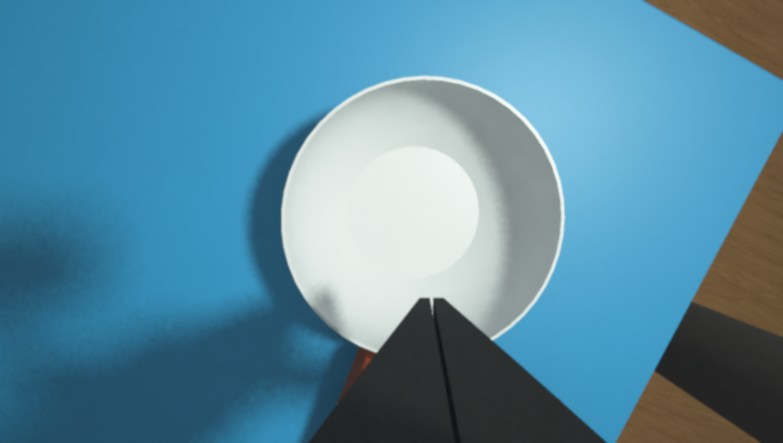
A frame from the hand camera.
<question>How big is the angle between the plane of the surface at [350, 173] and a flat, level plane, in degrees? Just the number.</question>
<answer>34</answer>
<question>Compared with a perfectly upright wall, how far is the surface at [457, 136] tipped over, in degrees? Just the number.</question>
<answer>49</answer>
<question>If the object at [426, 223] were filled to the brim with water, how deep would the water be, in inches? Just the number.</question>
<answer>1.7</answer>
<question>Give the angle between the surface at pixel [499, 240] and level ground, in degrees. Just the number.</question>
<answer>43</answer>
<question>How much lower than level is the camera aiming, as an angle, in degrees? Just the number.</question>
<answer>82</answer>
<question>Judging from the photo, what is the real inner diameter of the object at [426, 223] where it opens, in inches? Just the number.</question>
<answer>4.6</answer>
